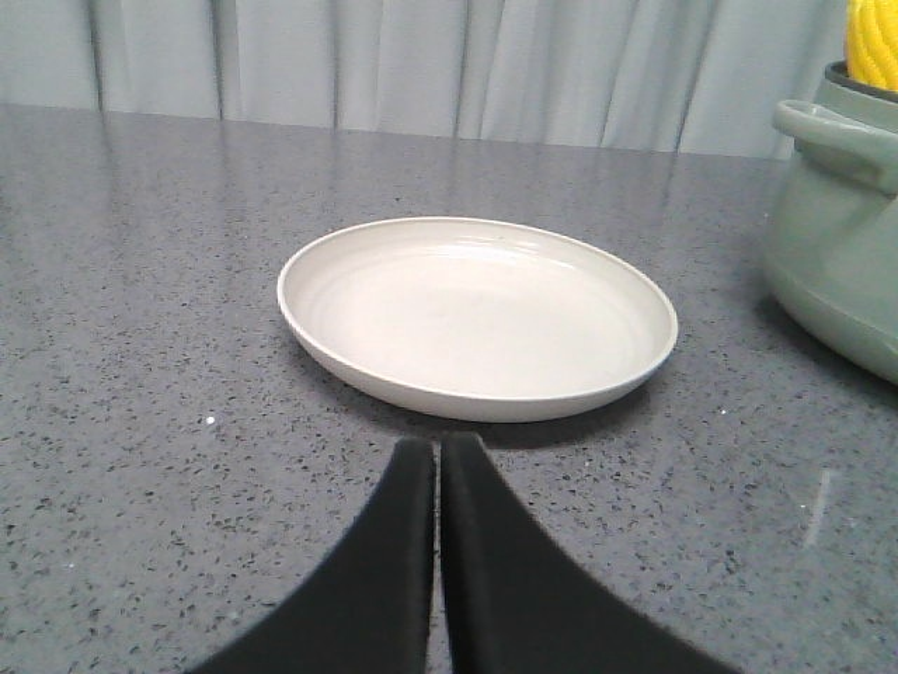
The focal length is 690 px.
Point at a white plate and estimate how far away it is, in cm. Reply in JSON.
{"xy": [477, 316], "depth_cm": 36.7}
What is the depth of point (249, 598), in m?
0.211
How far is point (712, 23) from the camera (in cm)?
70.9
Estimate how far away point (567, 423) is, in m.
0.299
